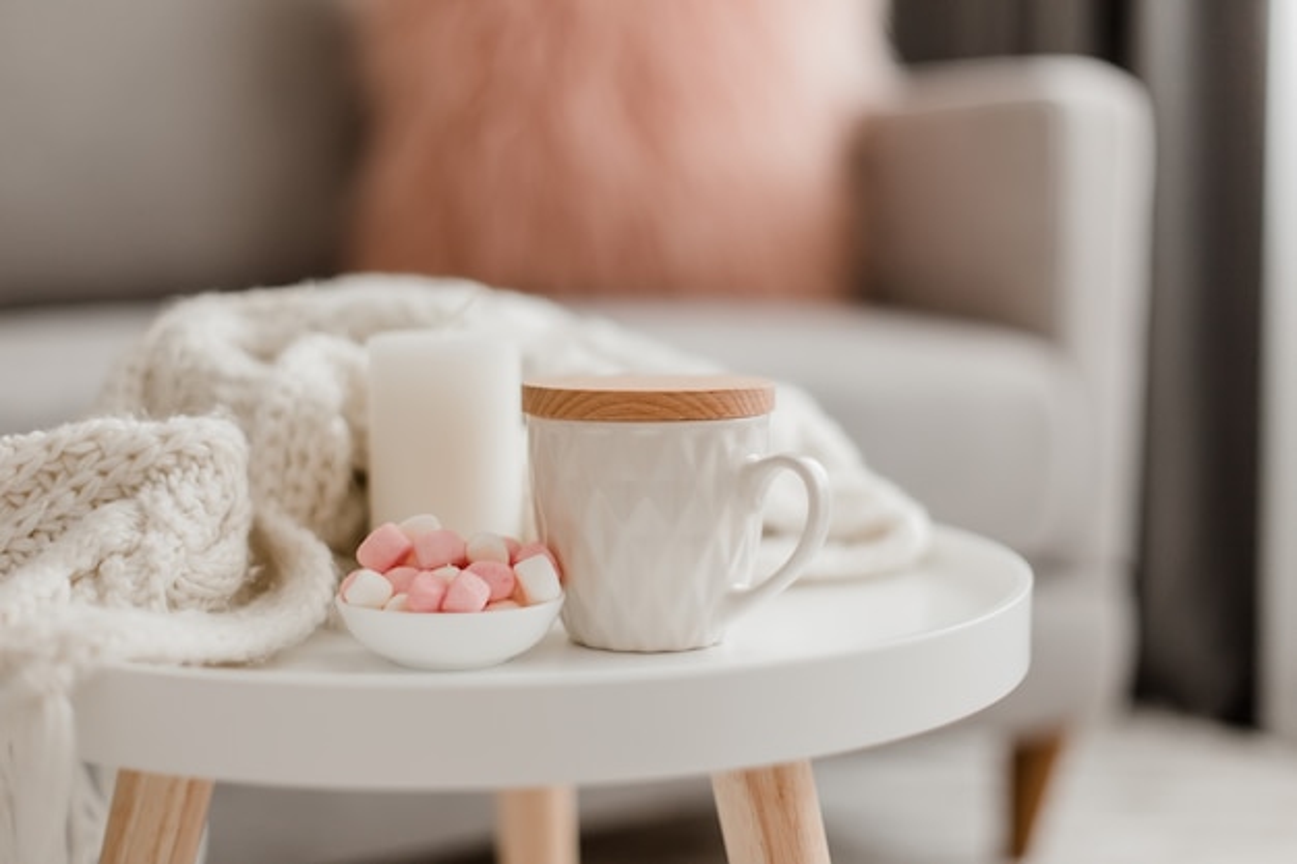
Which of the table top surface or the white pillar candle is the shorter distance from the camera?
the table top surface
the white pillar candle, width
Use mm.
~66 mm
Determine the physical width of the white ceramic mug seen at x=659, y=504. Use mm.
~112 mm
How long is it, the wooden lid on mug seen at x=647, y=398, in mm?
~97 mm
